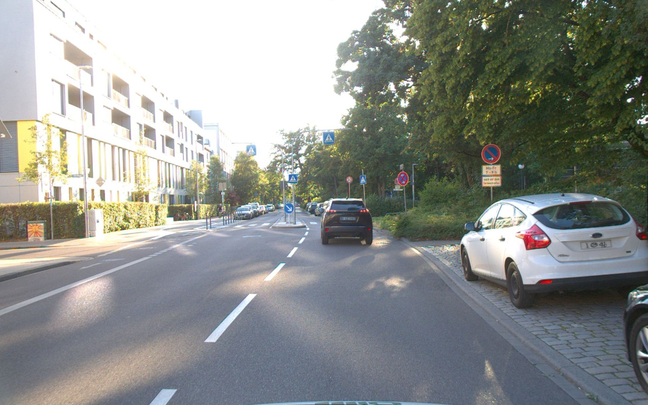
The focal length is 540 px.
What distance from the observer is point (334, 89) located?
1017 inches

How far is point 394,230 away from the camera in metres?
22.0

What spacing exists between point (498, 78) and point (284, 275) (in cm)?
658

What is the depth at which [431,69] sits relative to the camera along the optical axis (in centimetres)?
1446

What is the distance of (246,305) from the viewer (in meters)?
7.84

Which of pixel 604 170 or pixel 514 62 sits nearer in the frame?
pixel 514 62

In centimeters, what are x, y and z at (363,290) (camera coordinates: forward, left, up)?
(933, -59, -149)

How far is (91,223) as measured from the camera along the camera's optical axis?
97.2 ft

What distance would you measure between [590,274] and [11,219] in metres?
29.3

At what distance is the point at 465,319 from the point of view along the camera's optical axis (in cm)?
699

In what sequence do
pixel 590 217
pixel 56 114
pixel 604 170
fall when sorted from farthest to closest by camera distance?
pixel 56 114 > pixel 604 170 > pixel 590 217

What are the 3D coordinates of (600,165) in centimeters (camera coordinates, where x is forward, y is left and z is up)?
(1390, -691, 81)

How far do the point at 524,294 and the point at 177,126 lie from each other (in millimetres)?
69587

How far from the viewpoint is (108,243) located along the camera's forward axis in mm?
24410

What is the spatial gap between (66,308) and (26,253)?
15003 mm

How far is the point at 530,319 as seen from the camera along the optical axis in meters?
6.83

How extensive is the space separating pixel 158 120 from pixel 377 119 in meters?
27.0

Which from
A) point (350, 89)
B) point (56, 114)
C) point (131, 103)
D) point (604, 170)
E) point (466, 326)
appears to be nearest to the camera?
point (466, 326)

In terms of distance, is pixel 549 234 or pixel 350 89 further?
pixel 350 89

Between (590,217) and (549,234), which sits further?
(590,217)

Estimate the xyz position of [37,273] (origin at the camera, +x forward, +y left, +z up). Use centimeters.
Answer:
(1394, 746, -180)

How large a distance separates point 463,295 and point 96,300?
237 inches

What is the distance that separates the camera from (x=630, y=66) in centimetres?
1022
